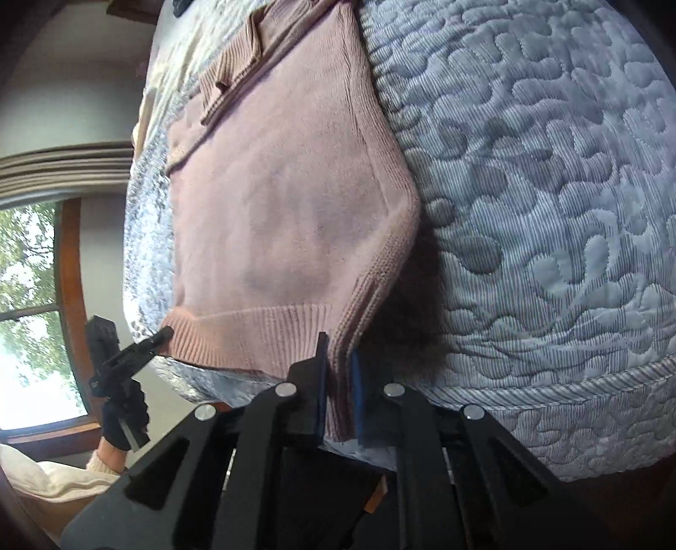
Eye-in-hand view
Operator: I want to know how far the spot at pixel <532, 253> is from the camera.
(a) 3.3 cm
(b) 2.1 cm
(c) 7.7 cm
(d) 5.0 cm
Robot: (c)
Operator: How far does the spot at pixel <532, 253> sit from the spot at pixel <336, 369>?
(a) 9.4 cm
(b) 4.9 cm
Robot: (a)
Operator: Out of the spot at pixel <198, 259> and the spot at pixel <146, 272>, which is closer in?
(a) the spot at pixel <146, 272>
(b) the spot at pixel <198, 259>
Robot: (b)
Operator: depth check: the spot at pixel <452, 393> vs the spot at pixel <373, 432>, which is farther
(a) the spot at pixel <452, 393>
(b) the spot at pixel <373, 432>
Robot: (a)
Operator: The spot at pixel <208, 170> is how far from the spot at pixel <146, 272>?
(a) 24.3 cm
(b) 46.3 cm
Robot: (b)
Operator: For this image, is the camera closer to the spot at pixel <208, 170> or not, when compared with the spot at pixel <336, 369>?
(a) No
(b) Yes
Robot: (a)
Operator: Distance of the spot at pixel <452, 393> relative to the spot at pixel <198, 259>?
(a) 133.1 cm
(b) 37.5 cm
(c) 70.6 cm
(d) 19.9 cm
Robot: (b)
